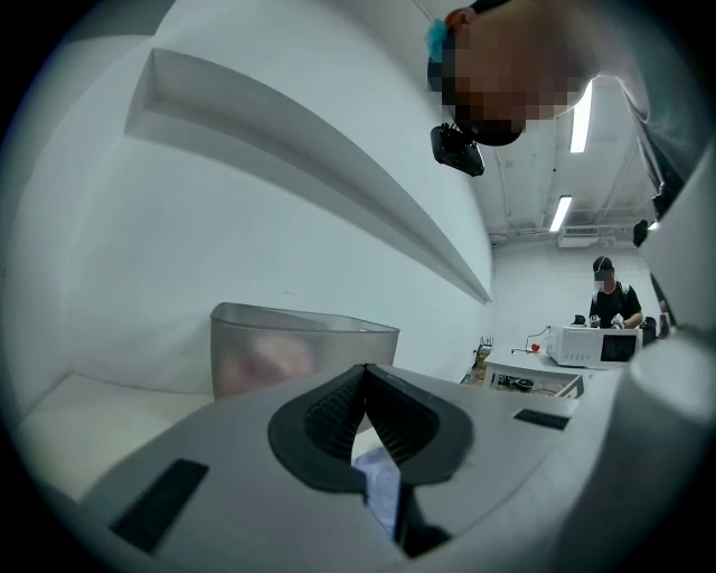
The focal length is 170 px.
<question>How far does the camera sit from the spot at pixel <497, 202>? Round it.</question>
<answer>227 centimeters</answer>
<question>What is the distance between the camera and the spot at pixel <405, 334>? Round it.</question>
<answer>88 centimeters</answer>
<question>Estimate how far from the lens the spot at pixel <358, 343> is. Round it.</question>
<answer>28 centimeters</answer>
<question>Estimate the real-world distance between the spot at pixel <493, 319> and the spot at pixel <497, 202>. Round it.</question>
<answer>264 centimeters</answer>
